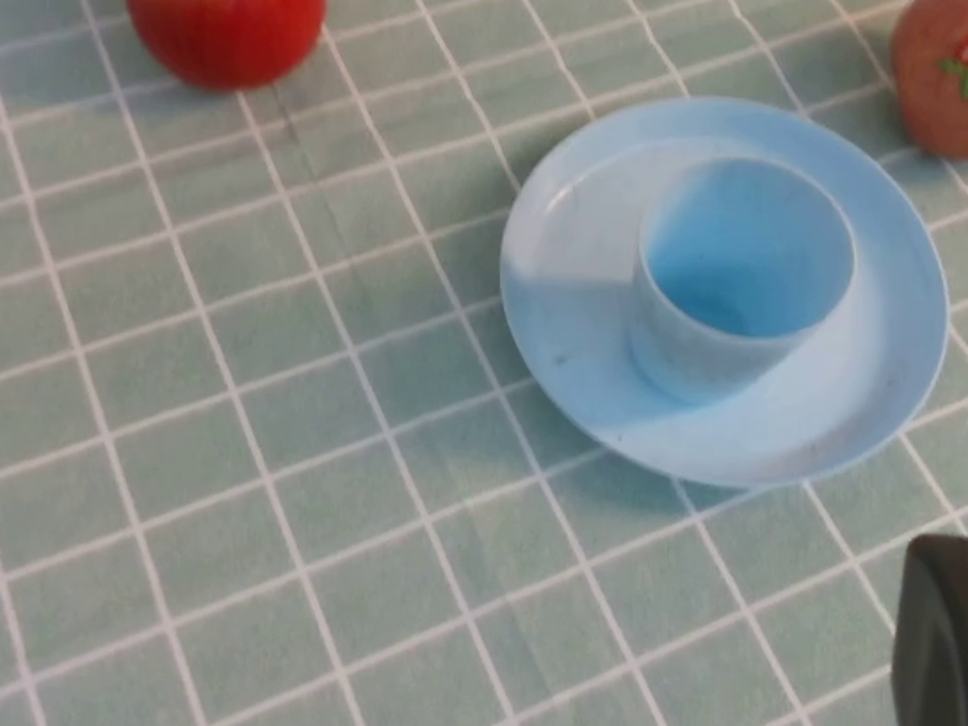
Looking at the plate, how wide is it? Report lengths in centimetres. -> My estimate is 19.1 cm.
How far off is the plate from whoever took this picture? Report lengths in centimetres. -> Estimated at 45.7 cm.
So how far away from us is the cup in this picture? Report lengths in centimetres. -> Estimated at 44.7 cm.
